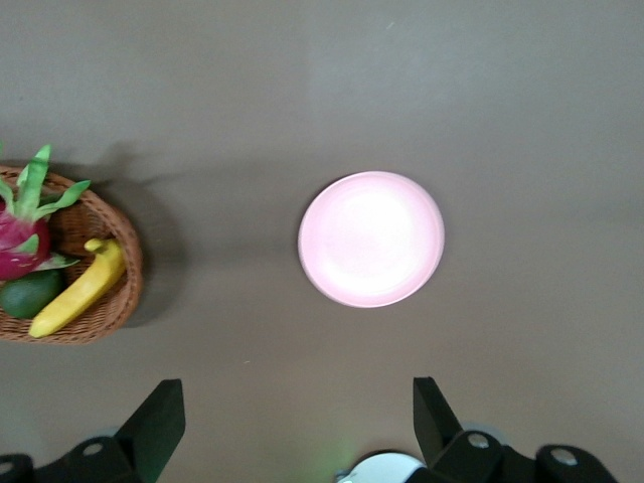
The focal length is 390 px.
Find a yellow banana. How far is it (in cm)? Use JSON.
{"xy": [106, 269], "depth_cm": 52.0}
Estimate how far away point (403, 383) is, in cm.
64.1
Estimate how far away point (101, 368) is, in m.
0.64
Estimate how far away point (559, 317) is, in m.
0.60
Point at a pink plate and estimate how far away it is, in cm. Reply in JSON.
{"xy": [372, 233], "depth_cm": 55.1}
